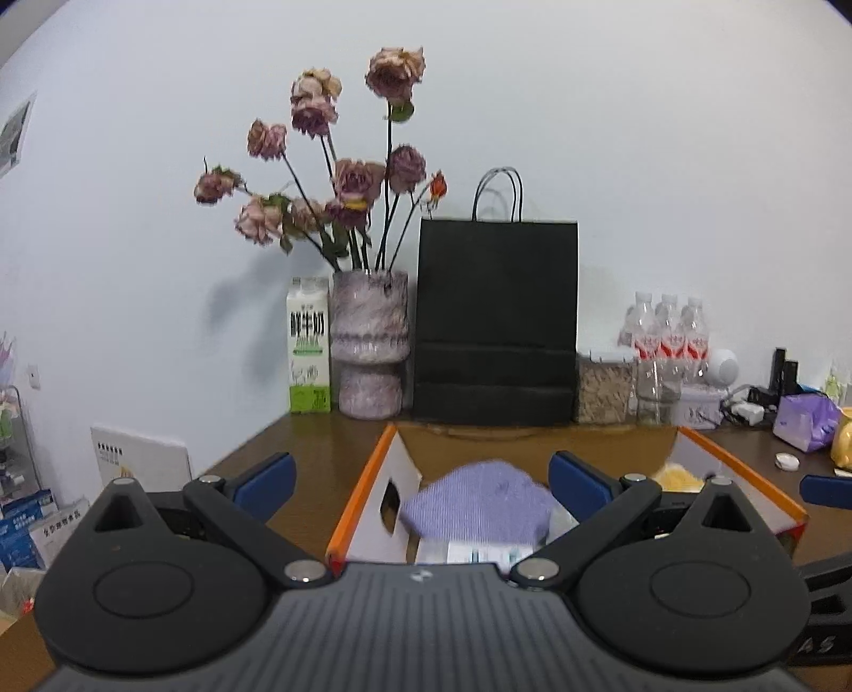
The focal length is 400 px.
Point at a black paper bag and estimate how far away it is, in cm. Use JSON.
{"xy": [495, 320], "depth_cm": 61.6}
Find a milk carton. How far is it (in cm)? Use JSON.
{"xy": [309, 294], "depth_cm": 66.3}
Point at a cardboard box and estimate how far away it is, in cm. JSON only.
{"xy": [412, 455], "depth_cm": 41.6}
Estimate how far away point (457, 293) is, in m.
0.619
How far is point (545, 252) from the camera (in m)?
0.588
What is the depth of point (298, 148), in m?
0.713
